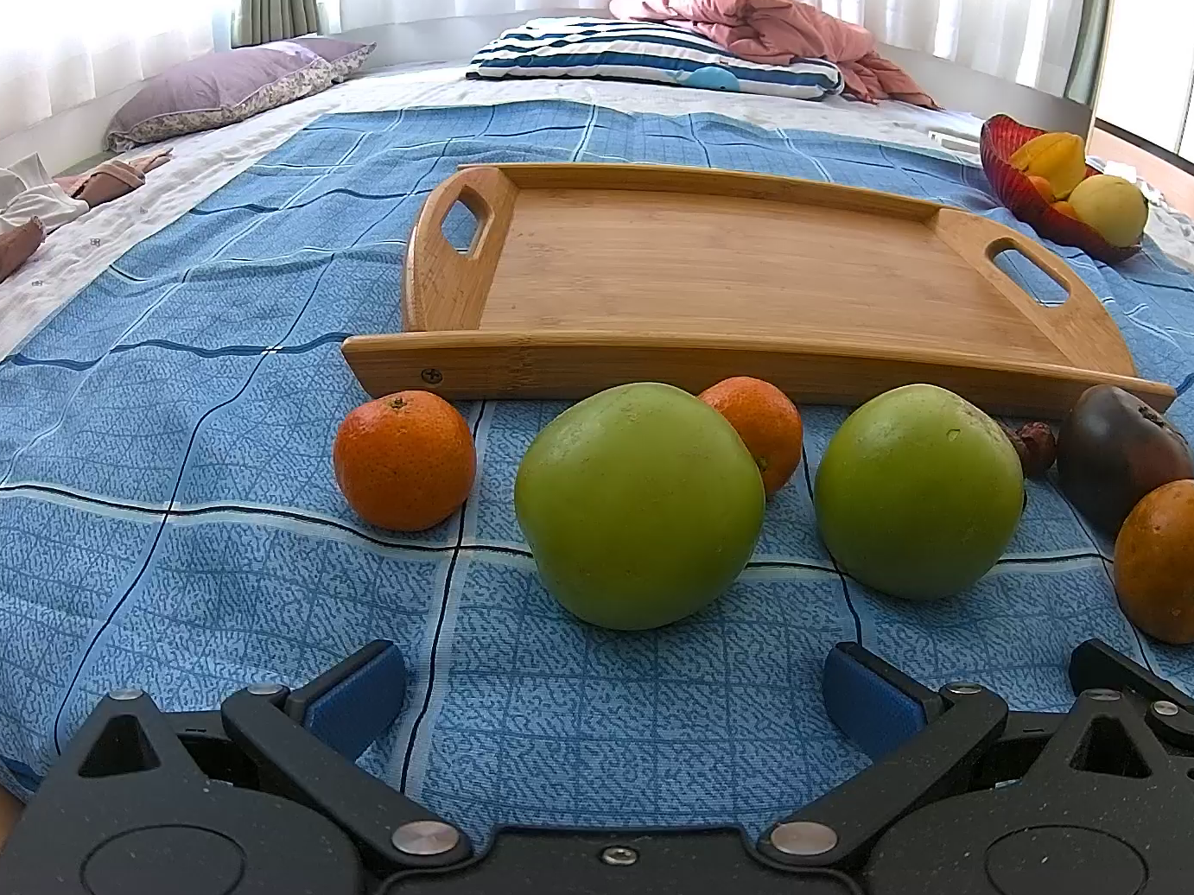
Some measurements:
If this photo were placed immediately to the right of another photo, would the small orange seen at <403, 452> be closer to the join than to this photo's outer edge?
yes
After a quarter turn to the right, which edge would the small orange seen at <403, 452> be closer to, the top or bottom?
top
